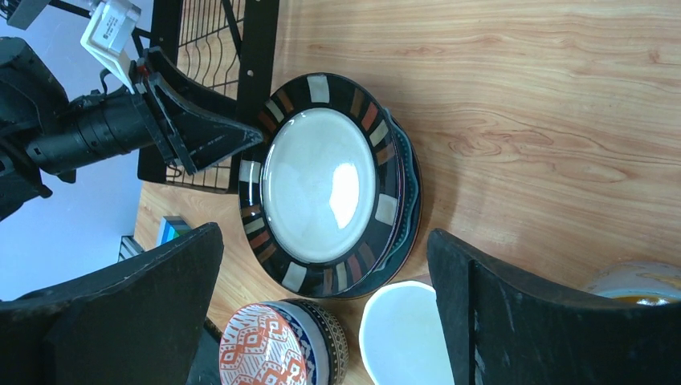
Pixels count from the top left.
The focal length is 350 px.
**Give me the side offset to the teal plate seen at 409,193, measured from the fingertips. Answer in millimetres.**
right: 67 mm

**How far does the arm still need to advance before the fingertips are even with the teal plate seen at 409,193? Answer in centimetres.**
10.2 cm

